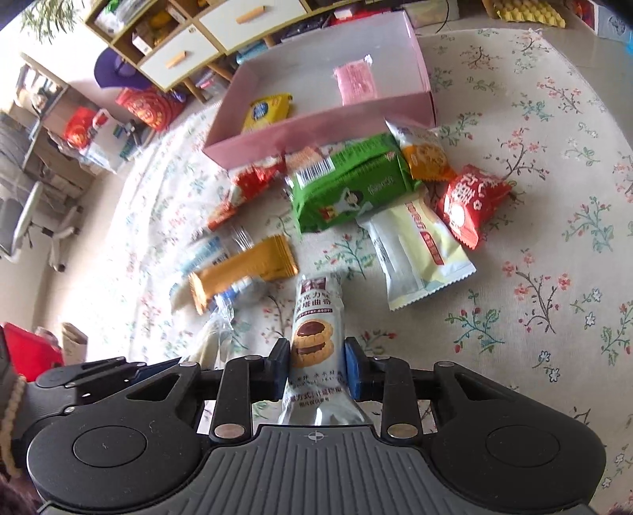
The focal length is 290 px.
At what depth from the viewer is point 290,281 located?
247 mm

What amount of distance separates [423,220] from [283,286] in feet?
0.411

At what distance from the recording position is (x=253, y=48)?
2.994 ft

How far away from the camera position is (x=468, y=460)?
0.044 metres

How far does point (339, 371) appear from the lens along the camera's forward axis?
116 mm

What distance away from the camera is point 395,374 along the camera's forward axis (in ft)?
0.268

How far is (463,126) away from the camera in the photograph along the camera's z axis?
21.9cm

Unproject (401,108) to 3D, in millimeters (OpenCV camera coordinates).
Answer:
(72, -140, 217)

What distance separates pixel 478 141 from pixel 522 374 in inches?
7.37

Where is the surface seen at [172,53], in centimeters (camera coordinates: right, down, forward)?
(-59.6, -90.2, 85.2)

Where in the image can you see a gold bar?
(245, 269)

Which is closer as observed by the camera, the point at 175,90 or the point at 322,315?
the point at 322,315

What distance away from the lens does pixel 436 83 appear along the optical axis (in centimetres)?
24.6

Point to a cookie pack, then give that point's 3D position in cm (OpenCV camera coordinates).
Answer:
(316,329), at (0.0, 2.5, 13.1)

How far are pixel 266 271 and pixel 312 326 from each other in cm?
12.5

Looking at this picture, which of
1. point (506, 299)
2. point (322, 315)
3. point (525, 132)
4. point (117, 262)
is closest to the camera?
point (322, 315)

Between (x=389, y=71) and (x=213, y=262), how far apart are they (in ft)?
0.951

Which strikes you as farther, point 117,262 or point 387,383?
point 117,262

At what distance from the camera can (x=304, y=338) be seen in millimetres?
128
